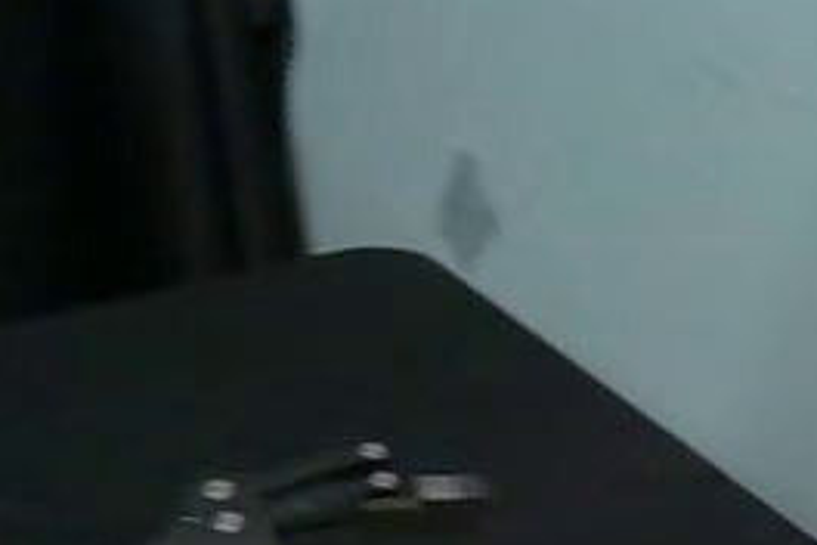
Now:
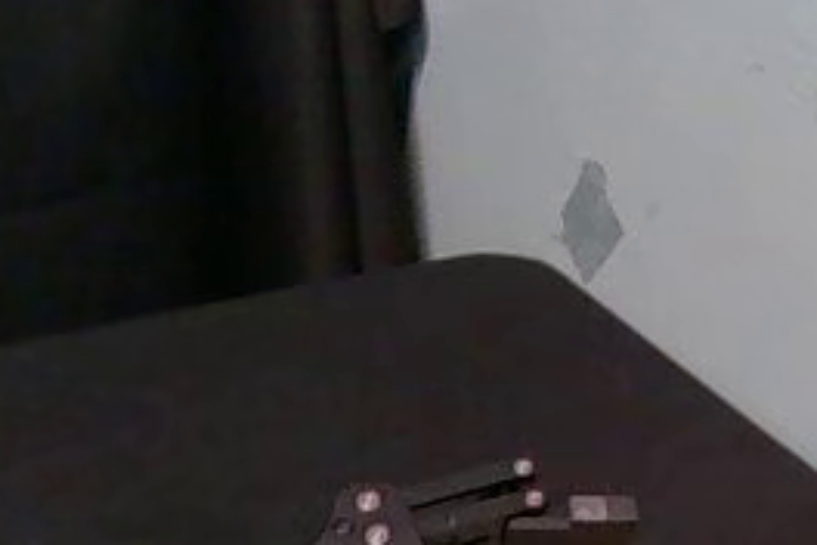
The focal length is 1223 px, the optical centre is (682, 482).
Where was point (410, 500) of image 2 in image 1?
[263, 486]
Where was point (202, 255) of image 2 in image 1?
[78, 258]
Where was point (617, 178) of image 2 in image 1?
[489, 167]
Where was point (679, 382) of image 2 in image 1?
[554, 367]
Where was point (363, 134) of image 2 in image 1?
[236, 131]
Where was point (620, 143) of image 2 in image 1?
[489, 134]
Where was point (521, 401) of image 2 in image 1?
[398, 391]
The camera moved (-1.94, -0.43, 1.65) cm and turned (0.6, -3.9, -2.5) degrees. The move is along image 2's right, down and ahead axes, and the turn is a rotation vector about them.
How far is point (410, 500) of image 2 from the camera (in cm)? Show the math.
Match in image 1: (263, 486)
Lens distortion: small
Without the rotation = (263, 486) rotated by (-0.6, 3.9, 2.5) degrees = (354, 482)
Parallax in x = 354 − 410 = -56 px
Pixels from centre = 354 − 682 = -328 px
Depth = (focal length × move right − pixels from centre × move ahead) / parallax = (1223 × (-1.94) − (-328) × 1.65) / (-56) = (-2372.62 − (-541.2)) / (-56) = -1831.42 / (-56) = 32.7 cm
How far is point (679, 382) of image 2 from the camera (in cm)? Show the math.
Match in image 1: (554, 367)
Lens distortion: small
Without the rotation = (554, 367) rotated by (-0.6, 3.9, 2.5) degrees = (643, 377)
Parallax in x = 643 − 679 = -36 px
Pixels from centre = 643 − 682 = -39 px
Depth = (focal length × move right − pixels from centre × move ahead) / parallax = (1223 × (-1.94) − (-39) × 1.65) / (-36) = (-2372.62 − (-64.35)) / (-36) = -2308.27 / (-36) = 64.1 cm
